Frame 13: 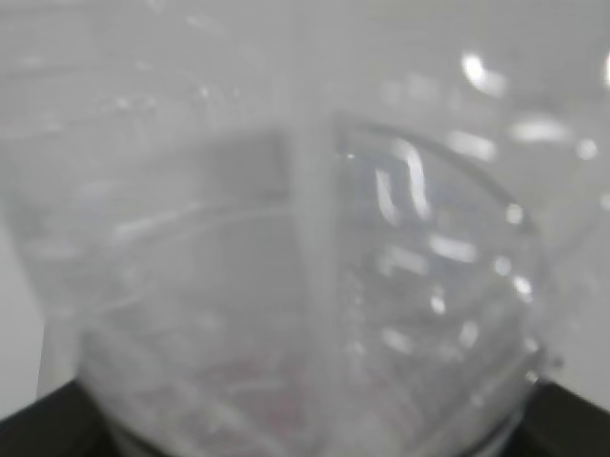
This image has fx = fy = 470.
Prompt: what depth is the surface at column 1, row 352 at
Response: The surface at column 1, row 352 sits about 34.5 centimeters away.

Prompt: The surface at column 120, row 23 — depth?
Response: The camera is 40.7 centimeters from the surface at column 120, row 23.

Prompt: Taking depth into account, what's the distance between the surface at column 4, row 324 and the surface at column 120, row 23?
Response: Close to 26.1 centimeters.

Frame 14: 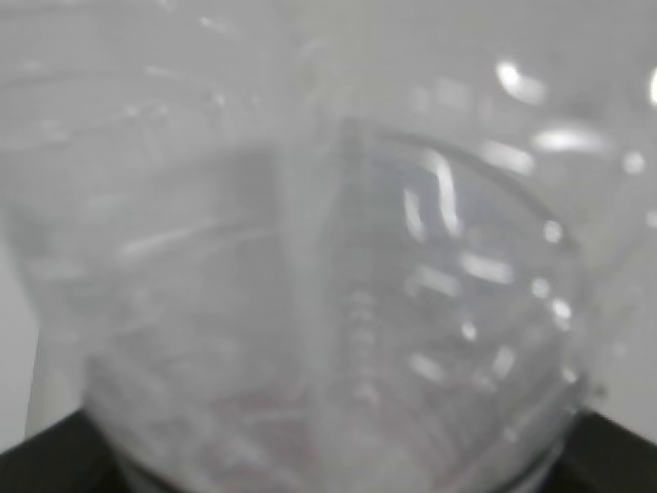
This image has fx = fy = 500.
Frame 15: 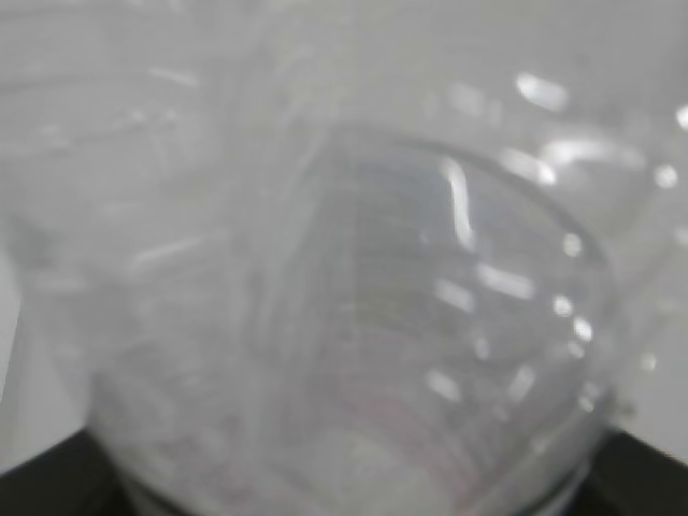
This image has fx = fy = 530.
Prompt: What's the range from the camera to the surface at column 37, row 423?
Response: 36.4 centimeters, roughly.

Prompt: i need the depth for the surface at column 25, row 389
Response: Somewhere near 37.0 centimeters.

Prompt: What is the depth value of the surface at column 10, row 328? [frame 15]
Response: It's 37.1 centimeters away.

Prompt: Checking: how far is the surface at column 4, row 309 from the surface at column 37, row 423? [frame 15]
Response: roughly 8.1 centimeters

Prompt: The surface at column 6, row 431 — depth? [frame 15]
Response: The depth is 36.2 centimeters.

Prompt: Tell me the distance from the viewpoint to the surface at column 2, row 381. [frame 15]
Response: About 37.1 centimeters from the camera.

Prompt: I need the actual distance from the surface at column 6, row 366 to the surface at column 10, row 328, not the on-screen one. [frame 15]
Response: They're about 2.7 centimeters apart.

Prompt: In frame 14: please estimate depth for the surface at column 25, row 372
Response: It's 36.3 centimeters away.

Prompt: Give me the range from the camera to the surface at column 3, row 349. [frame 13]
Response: It's roughly 34.4 centimeters from the lens.

